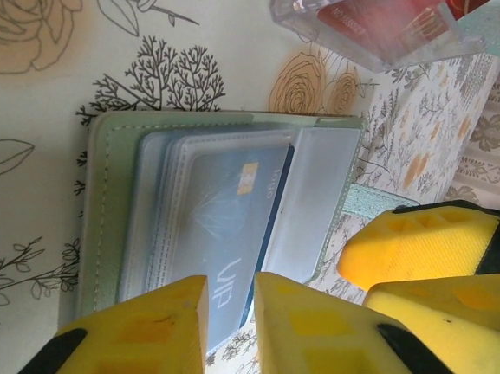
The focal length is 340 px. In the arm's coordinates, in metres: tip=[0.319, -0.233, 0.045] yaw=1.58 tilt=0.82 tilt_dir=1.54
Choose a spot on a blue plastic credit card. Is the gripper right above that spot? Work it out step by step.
Blue plastic credit card: at (214, 217)
Where the gripper would land: (191, 261)
Error right in the image ≈ 0.011 m
Error up in the image ≈ 0.011 m
Image right, in the arm's axes = (cos(yaw), sin(yaw)) = (cos(1.58), sin(1.58)) = (-0.009, 1.000)
Image up, in the arm's axes = (-sin(yaw), cos(yaw)) = (-1.000, -0.009)
Move = error right · image right + error up · image up = 0.011 · (-0.009, 1.000) + 0.011 · (-1.000, -0.009) = (-0.011, 0.011) m
Goal = tip + move = (0.319, -0.233) + (-0.011, 0.011) = (0.308, -0.222) m
Length of the move = √((-0.011)² + 0.011²) = 0.016 m
Lined up (within 0.02 m)? 0.016 < 0.02, so yes
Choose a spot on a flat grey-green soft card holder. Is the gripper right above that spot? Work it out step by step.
Flat grey-green soft card holder: at (106, 209)
Where the gripper would land: (191, 261)
Error right in the image ≈ -0.020 m
Error up in the image ≈ 0.026 m
Image right, in the arm's axes = (cos(yaw), sin(yaw)) = (cos(1.58), sin(1.58)) = (-0.009, 1.000)
Image up, in the arm's axes = (-sin(yaw), cos(yaw)) = (-1.000, -0.009)
Move = error right · image right + error up · image up = -0.020 · (-0.009, 1.000) + 0.026 · (-1.000, -0.009) = (-0.026, -0.020) m
Goal = tip + move = (0.319, -0.233) + (-0.026, -0.020) = (0.293, -0.253) m
Length of the move = √((-0.026)² + (-0.020)²) = 0.033 m
Lined up (within 0.02 m)? 0.033 ≥ 0.02, so no
